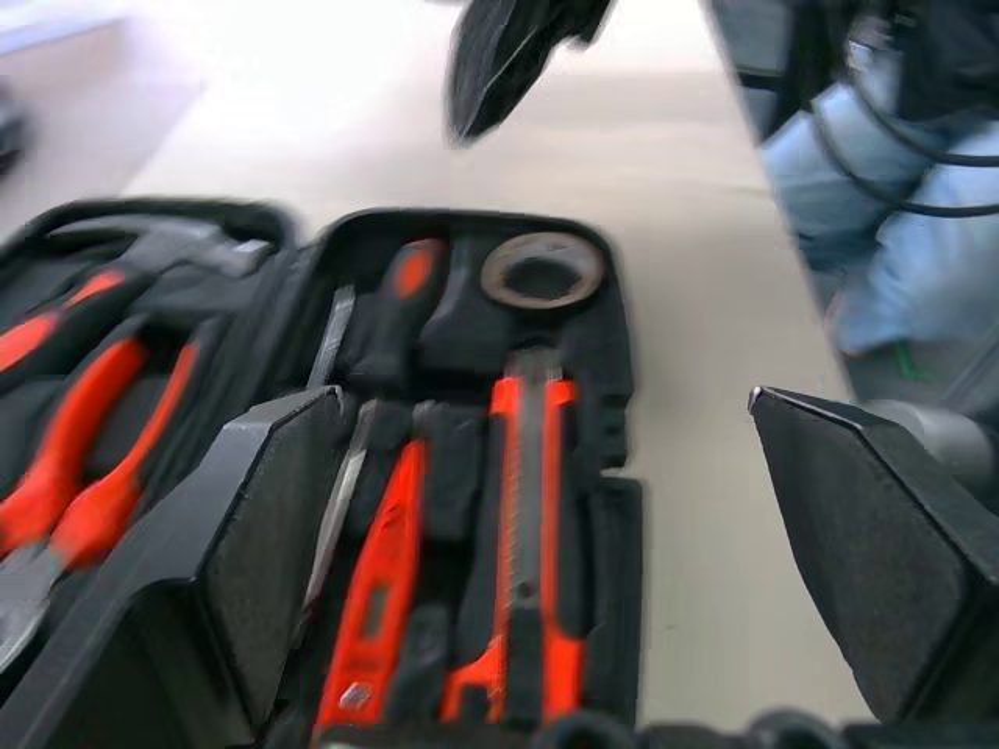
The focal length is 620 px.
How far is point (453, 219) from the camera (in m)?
0.299
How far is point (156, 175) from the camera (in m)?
0.385
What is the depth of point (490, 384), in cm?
24.8
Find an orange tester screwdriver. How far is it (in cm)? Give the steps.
Pixel: (383, 584)
Edges: (358, 563), (416, 577)
Span in pixels = sqrt((416 - 358)^2 + (577 - 563)^2) = 60 px
Real span: about 1.8 cm
Depth = focal length * real span / span in pixels = 620 * 1.8 / 60 = 18.6 cm
